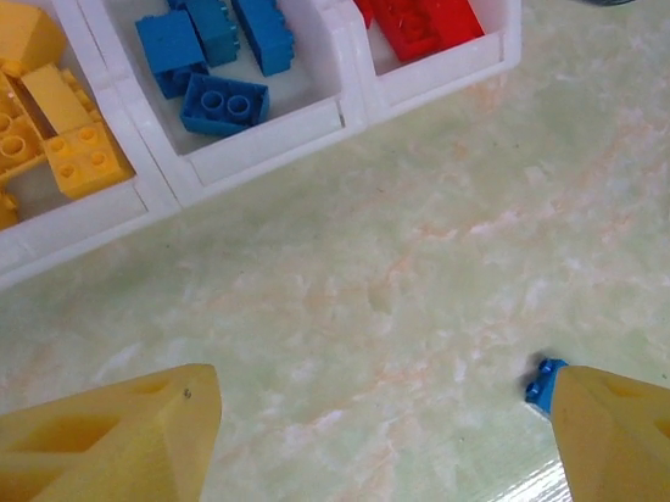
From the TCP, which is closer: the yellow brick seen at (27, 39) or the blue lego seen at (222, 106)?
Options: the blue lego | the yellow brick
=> the blue lego
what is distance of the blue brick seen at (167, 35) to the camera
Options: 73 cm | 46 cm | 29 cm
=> 29 cm
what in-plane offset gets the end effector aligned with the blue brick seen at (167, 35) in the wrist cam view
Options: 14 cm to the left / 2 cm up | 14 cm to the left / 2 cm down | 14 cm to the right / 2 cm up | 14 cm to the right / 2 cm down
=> 14 cm to the left / 2 cm up
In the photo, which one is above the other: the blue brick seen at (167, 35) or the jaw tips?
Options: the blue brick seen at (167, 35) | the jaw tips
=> the blue brick seen at (167, 35)
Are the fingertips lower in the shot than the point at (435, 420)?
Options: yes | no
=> no
